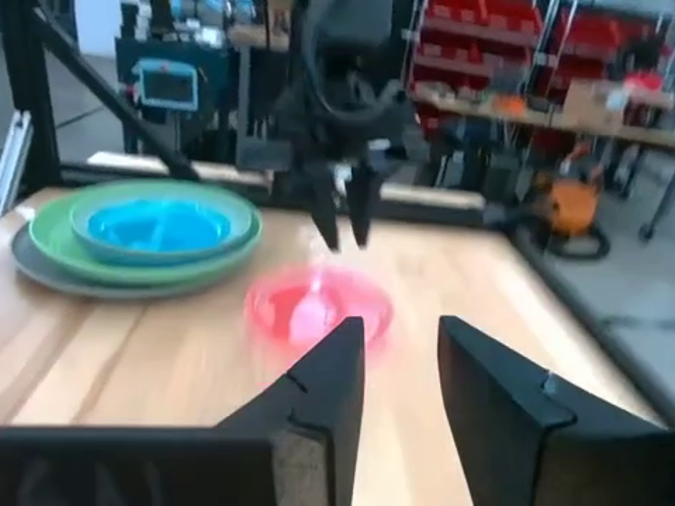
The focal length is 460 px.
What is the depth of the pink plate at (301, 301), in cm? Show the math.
Physical size ≈ 16.1 cm
Opposite edges: (245, 307), (391, 307)
Apparent size = 391 - 245 = 146 px
Distance = focal length * physical size / apparent size = 460 * 16.1 / 146 = 50.7 cm
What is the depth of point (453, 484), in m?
0.33
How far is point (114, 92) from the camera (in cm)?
62.2
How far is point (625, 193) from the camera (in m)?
4.05
